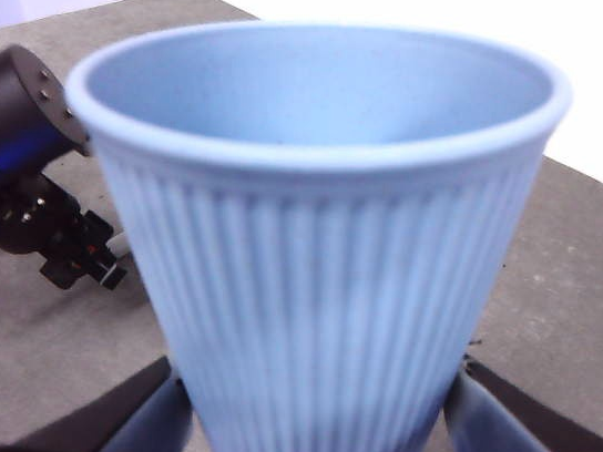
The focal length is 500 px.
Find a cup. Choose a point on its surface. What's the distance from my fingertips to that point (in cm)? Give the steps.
Where the fingertips would meet: at (319, 357), depth: about 13.4 cm
Cup: at (323, 264), depth: about 6.2 cm
Ahead = object depth - fingertip depth = 6.2 - 13.4 = -7.2 cm
Right of the fingertips: about 0.0 cm
Down from the fingertips: about -2.5 cm
Total distance = sqrt(ahead^2 + right^2 + down^2) = sqrt((-7.2)^2 + 0.0^2 + (-2.5)^2) = 7.6 cm
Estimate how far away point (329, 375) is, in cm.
7.7
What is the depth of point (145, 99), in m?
0.093
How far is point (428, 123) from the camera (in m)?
0.108
